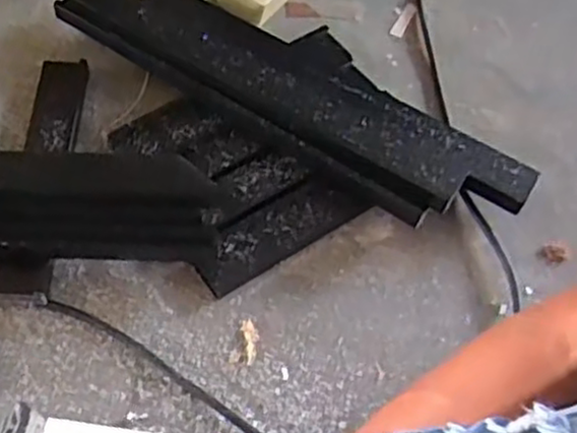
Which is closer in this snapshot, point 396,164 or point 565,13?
point 396,164

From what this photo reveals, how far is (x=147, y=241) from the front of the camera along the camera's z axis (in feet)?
1.98

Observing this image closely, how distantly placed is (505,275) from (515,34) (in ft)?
0.91

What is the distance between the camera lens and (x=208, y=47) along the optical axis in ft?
2.30

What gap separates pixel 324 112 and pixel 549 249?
229mm

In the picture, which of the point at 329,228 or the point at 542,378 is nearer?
the point at 542,378

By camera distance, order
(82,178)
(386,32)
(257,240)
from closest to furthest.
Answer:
1. (82,178)
2. (257,240)
3. (386,32)

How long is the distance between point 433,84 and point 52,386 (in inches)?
18.20

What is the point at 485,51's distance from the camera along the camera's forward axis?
0.79 meters

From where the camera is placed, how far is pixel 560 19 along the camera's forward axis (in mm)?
812

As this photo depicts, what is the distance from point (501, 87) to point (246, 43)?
26.2 centimetres

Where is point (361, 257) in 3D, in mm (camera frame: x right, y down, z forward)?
(62, 35, 665)

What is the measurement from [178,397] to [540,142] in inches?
16.54

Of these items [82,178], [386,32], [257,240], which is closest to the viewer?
[82,178]

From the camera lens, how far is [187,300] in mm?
627

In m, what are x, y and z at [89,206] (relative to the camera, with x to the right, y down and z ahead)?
(-0.158, -0.008, 0.581)

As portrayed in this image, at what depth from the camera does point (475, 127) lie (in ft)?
2.45

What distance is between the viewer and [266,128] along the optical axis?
68.1cm

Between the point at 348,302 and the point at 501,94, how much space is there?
0.28 m

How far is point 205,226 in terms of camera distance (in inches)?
23.67

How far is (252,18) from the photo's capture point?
2.485 ft

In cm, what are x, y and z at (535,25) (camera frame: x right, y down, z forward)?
(25.7, -20.1, 80.6)

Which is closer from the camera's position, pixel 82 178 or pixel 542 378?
pixel 542 378
